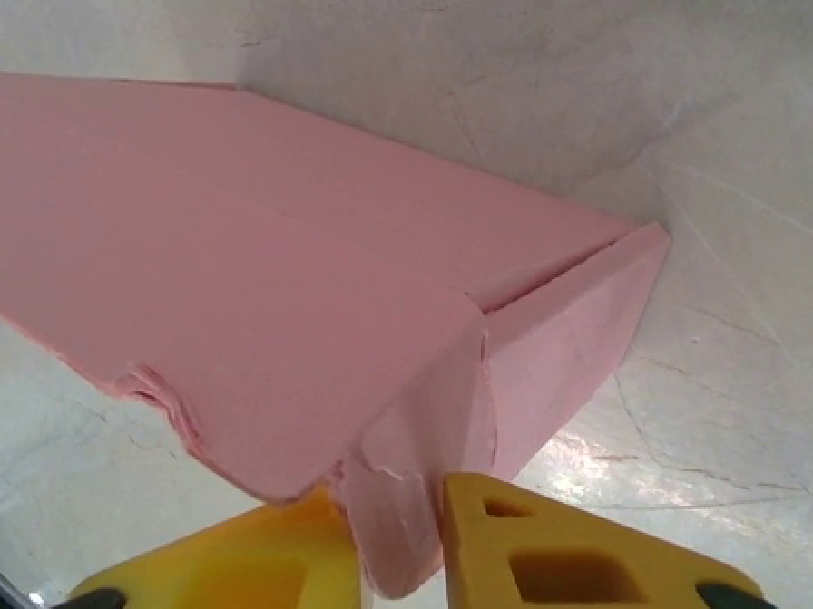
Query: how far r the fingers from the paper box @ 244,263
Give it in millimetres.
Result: About 40 mm.
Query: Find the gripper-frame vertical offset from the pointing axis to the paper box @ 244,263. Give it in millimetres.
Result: 27 mm up.
